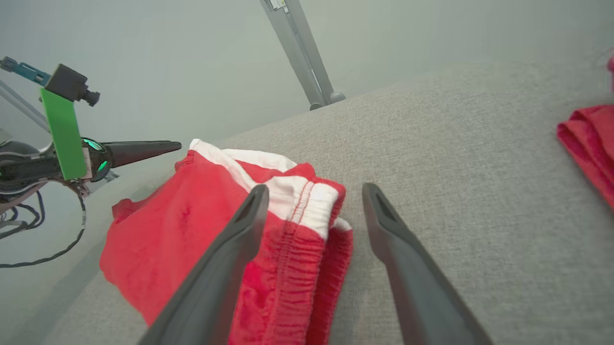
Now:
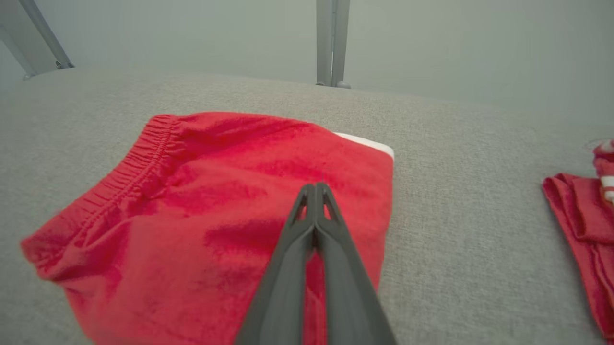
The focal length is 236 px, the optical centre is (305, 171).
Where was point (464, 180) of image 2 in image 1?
[457, 166]
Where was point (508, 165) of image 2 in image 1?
[509, 124]
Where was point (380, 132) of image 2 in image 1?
[358, 143]
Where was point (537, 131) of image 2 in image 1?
[539, 65]
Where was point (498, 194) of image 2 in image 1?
[503, 168]
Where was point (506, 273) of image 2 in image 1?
[531, 272]
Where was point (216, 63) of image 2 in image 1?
[220, 125]
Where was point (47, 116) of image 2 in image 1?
[92, 236]
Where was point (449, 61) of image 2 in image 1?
[429, 25]
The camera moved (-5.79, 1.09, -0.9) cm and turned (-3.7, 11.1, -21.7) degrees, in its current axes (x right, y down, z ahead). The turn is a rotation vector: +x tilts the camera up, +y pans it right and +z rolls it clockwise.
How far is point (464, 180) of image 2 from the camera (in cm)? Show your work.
In image 1: (457, 166)
Lens distortion: small
With the camera's turn undone = (457, 166) rotated by (3.7, -11.1, 21.7) degrees = (394, 195)
Parallax in x = 394 - 464 = -70 px
Pixels from centre = 394 - 305 = 89 px
Depth = (focal length * move right - pixels from centre * move ahead) / parallax = (236 * (-5.79) - 89 * (-0.9)) / (-70) = (-1366.44 - (-80.1)) / (-70) = -1286.34 / (-70) = 18.4 cm
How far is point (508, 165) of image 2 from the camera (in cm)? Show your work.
In image 1: (509, 124)
Lens distortion: too large to triangulate
Depth by eye ≈ 19.8 cm
